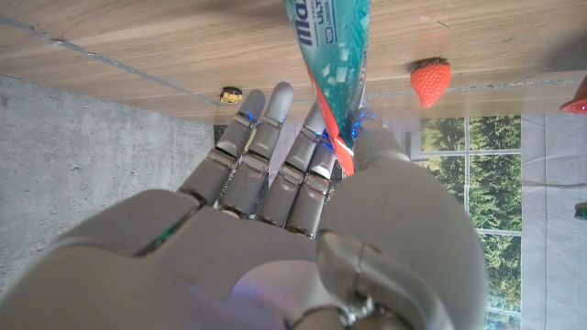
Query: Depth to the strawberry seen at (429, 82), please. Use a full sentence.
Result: In this image, the depth of the strawberry seen at (429, 82) is roughly 0.24 m.
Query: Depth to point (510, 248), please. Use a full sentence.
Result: In this image, the depth of point (510, 248) is roughly 0.53 m.
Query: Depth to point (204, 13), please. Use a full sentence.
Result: In this image, the depth of point (204, 13) is roughly 0.17 m.
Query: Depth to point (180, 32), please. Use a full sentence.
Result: In this image, the depth of point (180, 32) is roughly 0.20 m.
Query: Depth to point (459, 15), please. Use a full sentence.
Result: In this image, the depth of point (459, 15) is roughly 0.17 m.
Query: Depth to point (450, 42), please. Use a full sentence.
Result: In this image, the depth of point (450, 42) is roughly 0.20 m.
